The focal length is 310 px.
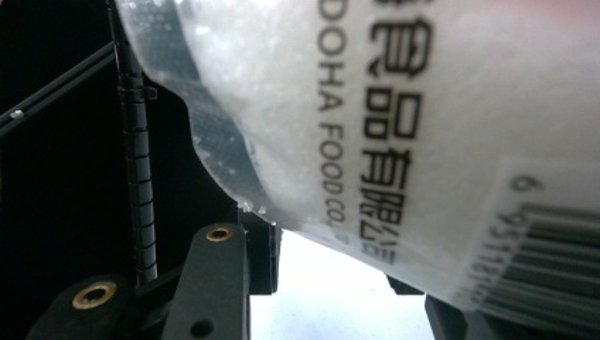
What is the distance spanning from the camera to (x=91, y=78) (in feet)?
2.445

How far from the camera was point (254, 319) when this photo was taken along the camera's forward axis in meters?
0.315

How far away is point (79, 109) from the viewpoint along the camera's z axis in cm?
75.1

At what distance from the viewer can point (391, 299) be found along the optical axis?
0.250 m

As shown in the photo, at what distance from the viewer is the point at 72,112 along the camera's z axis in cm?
74.7

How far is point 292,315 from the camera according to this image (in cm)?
29.3

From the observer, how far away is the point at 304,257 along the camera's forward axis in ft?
1.128
